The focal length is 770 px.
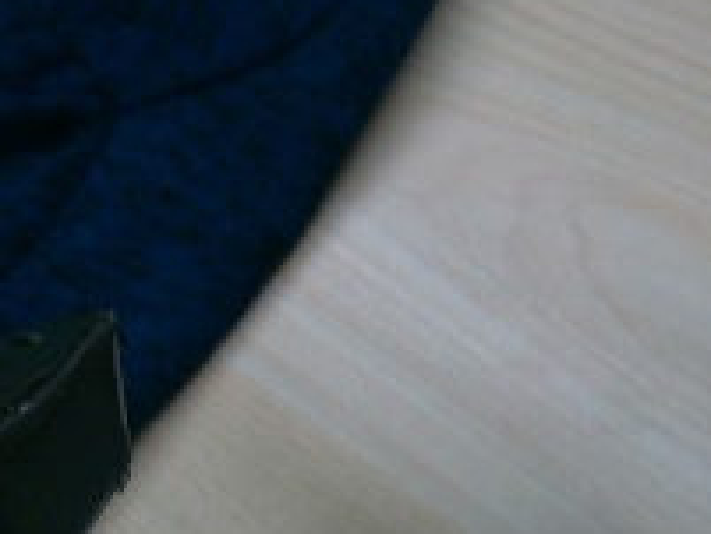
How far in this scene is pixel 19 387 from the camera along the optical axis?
2.85 inches

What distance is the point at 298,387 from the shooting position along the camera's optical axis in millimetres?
149

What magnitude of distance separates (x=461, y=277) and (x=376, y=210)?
0.025 meters

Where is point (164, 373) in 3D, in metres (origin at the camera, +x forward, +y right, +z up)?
(0.147, -0.036, -0.020)

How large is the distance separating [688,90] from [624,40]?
2.0cm

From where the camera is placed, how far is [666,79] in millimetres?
175

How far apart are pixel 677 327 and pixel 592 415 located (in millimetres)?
25

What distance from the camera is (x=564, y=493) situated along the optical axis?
132 mm

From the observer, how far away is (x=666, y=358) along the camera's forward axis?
14.2cm

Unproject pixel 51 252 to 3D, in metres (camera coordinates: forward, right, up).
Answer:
(0.157, -0.060, 0.003)

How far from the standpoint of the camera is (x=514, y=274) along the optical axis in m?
0.155

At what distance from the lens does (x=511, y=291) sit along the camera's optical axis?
153 millimetres

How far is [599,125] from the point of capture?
0.171 m

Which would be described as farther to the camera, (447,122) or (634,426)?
(447,122)

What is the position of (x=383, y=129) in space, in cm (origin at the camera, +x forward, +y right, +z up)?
(17.7, 0.7, 3.1)

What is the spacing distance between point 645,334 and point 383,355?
2.00 inches

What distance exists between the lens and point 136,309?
15.2 centimetres

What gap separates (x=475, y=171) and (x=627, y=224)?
3.4 centimetres

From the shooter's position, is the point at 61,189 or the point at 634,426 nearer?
the point at 634,426

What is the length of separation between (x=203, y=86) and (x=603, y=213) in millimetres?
89
